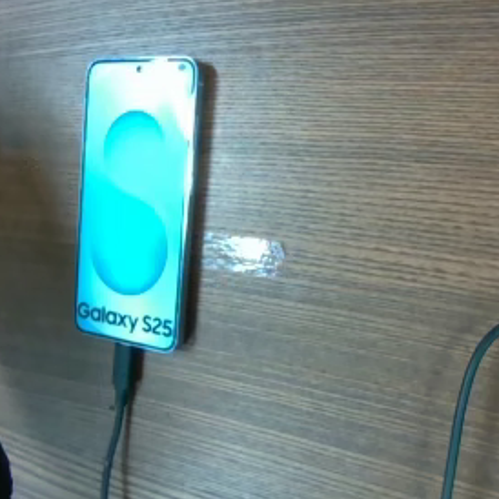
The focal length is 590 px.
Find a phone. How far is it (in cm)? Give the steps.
Position in the image: (141, 128)
Opposite edges: (127, 343), (145, 59)
Size in the image = sqrt((145 - 127)**2 + (343 - 59)**2) = 285 px
True size ~ 14.4 cm
Depth = focal length * true size / size in the image = 590 * 14.4 / 285 = 29.8 cm
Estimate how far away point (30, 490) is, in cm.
35.5
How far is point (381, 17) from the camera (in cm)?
25.6
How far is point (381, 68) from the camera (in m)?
0.257
